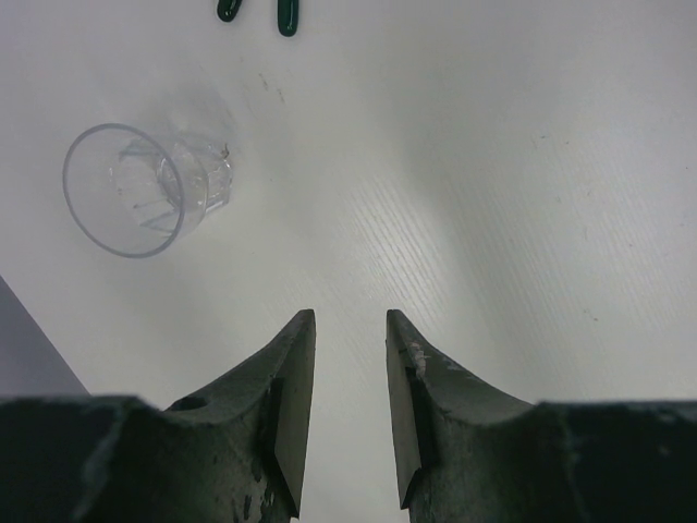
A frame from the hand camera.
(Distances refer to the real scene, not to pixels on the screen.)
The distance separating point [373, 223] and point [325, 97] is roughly 10.0cm.
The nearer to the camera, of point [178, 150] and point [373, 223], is point [178, 150].
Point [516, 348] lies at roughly 34.2cm from the camera.
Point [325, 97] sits 30.9cm from the camera.
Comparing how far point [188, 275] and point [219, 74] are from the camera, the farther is point [188, 275].
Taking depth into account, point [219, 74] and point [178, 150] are 8.5cm apart.
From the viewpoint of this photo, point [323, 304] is 36.1cm away.
